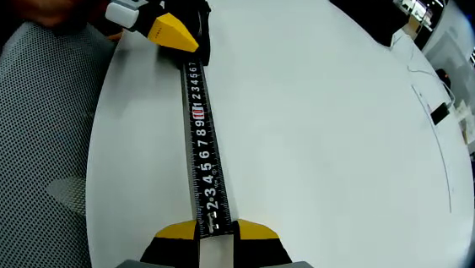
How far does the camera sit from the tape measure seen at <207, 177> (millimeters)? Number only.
121
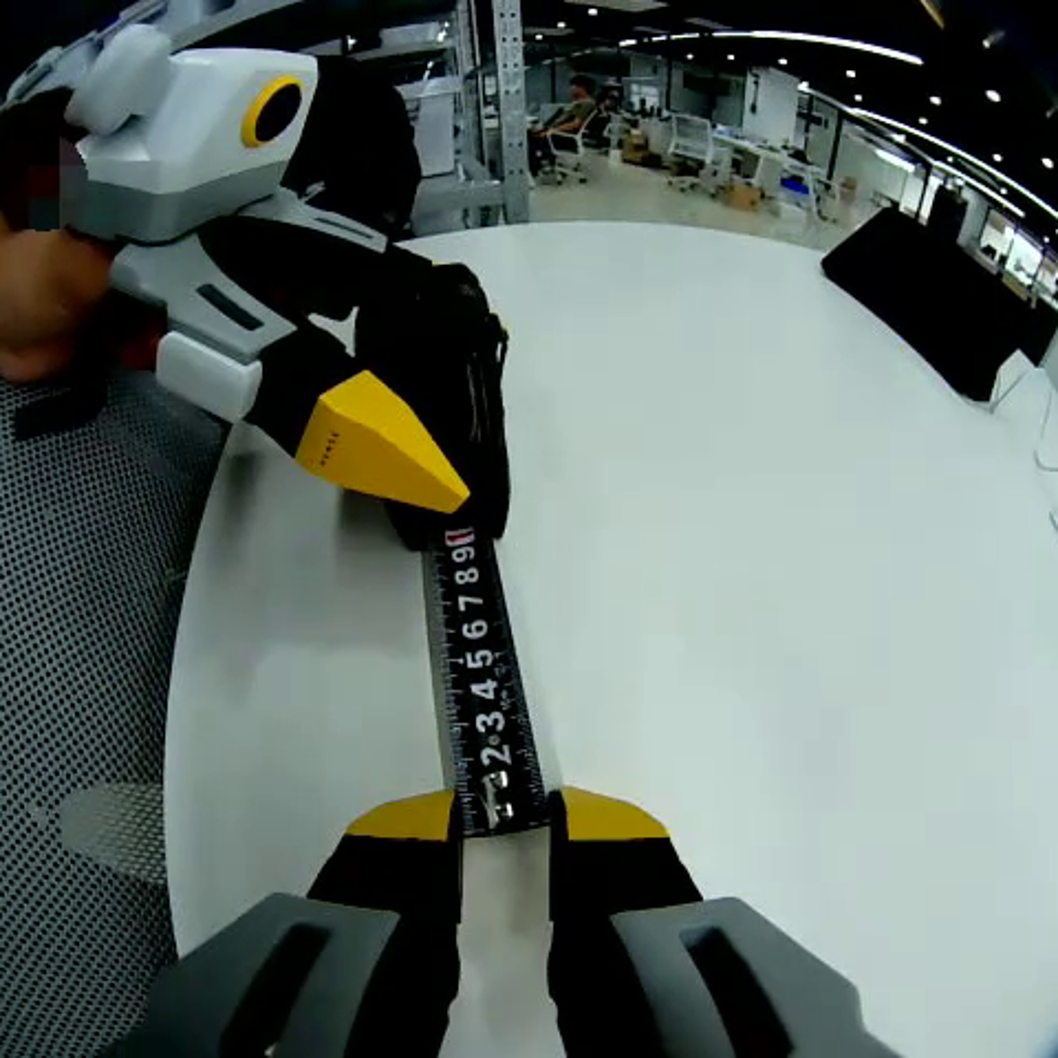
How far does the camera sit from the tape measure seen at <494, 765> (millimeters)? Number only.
110
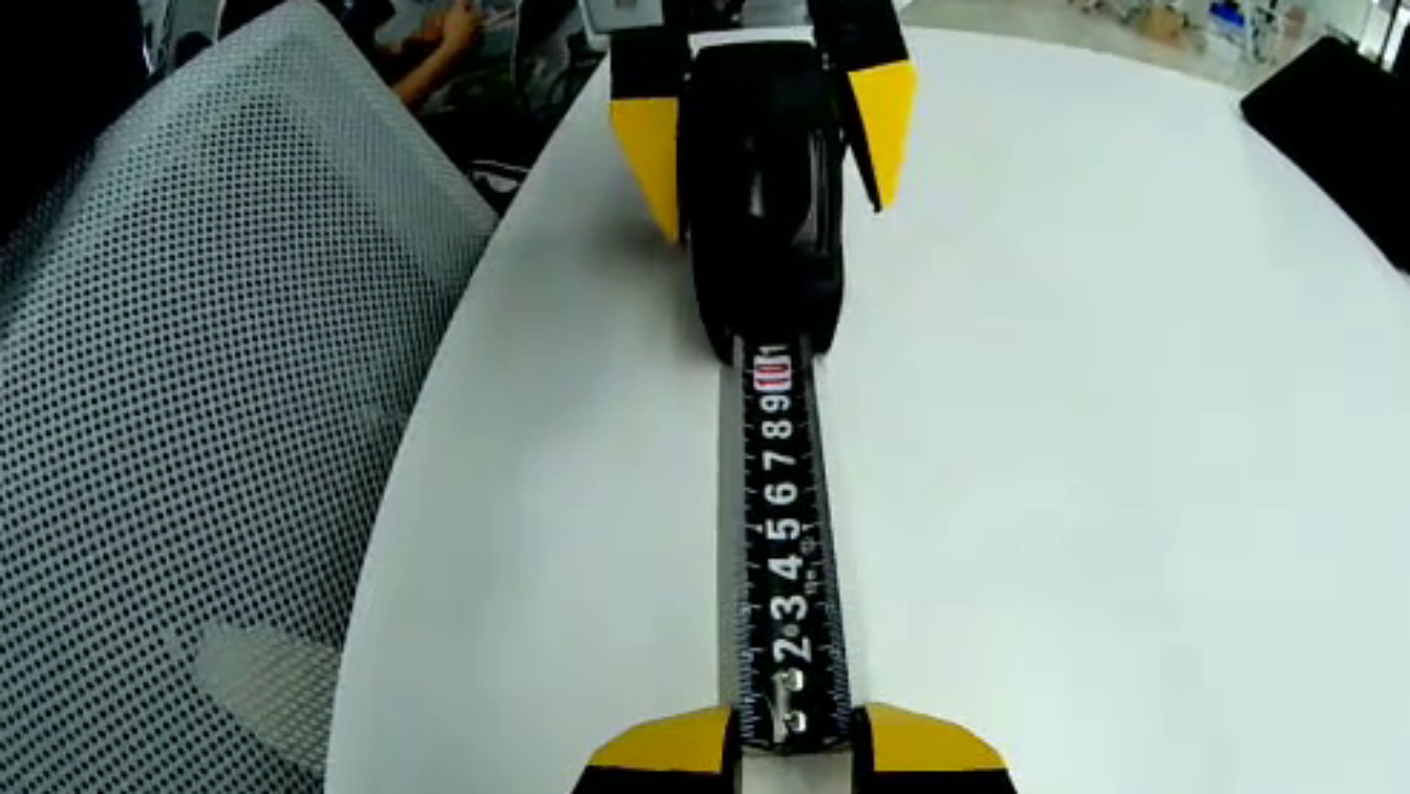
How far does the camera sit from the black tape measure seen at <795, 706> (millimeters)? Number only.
115
